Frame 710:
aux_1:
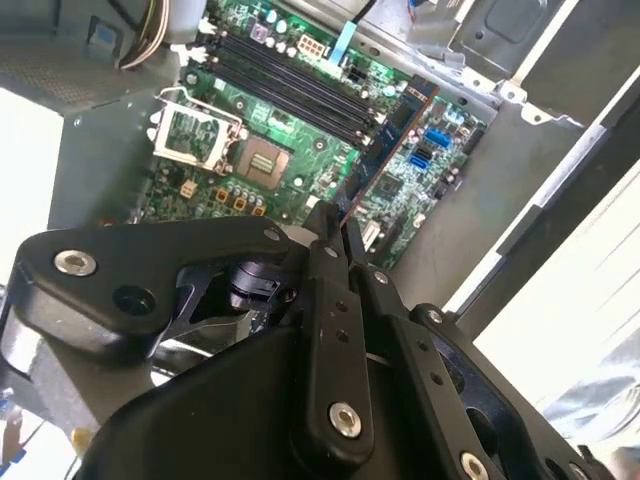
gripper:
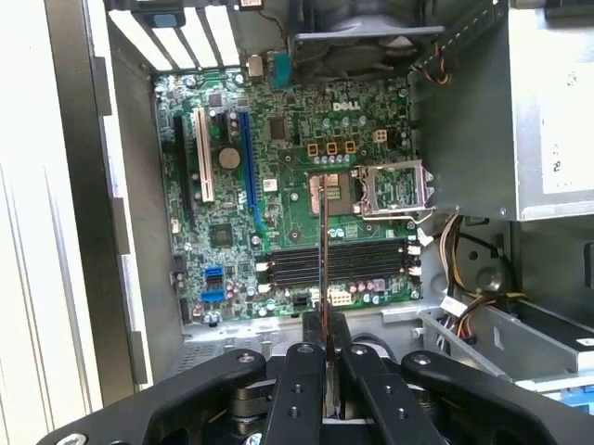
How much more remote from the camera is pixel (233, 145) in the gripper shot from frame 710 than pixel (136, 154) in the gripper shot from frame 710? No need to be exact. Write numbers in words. five centimetres
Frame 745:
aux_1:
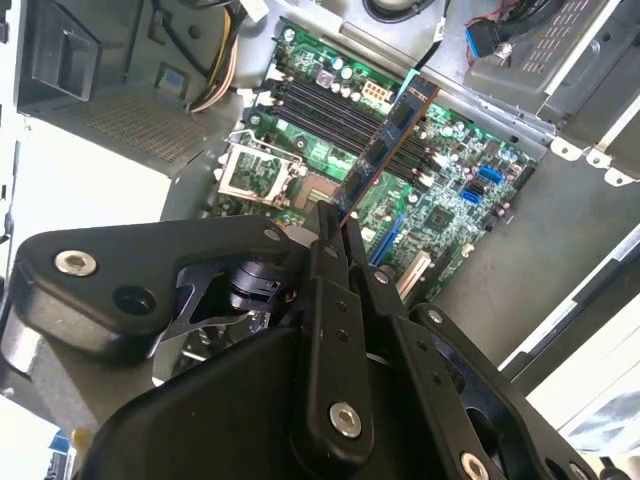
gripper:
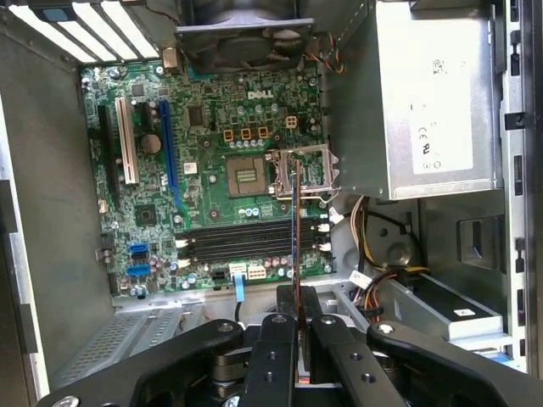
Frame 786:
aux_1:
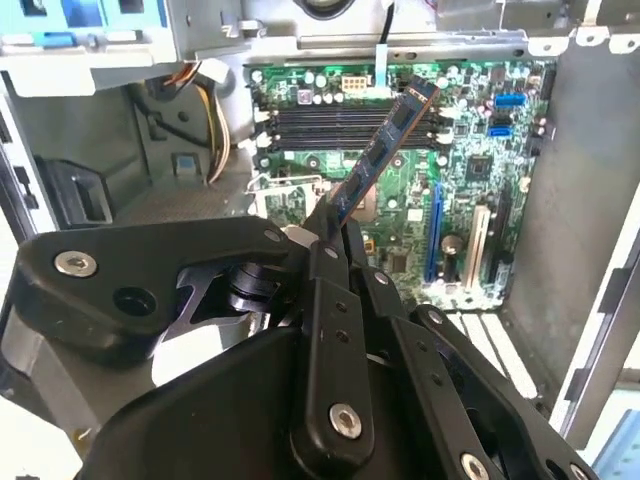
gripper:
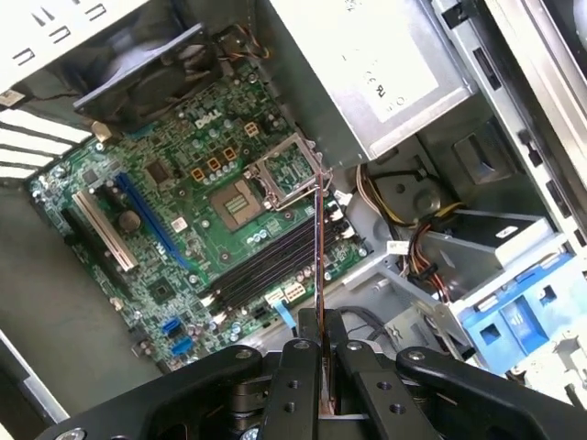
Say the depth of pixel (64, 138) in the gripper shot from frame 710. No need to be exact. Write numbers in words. nineteen centimetres
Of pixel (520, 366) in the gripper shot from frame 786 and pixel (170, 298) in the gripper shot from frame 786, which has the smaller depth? pixel (520, 366) in the gripper shot from frame 786
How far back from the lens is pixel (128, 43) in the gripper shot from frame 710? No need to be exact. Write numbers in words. twenty-seven centimetres
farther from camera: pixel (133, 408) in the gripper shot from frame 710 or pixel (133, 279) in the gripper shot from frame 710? pixel (133, 279) in the gripper shot from frame 710
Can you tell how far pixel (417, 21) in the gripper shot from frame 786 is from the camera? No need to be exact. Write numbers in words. twenty-two centimetres
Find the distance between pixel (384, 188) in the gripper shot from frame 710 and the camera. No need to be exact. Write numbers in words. thirty-seven centimetres
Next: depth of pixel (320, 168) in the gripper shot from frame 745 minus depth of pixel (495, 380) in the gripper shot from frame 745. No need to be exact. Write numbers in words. twenty-nine centimetres
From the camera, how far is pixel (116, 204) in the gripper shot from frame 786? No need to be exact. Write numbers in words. thirty-five centimetres
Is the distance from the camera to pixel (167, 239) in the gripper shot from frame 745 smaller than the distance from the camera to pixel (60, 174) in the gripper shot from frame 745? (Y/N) N
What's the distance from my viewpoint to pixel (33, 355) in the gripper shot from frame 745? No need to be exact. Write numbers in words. twenty-one centimetres
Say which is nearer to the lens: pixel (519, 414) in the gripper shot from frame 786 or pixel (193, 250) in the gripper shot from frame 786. pixel (519, 414) in the gripper shot from frame 786
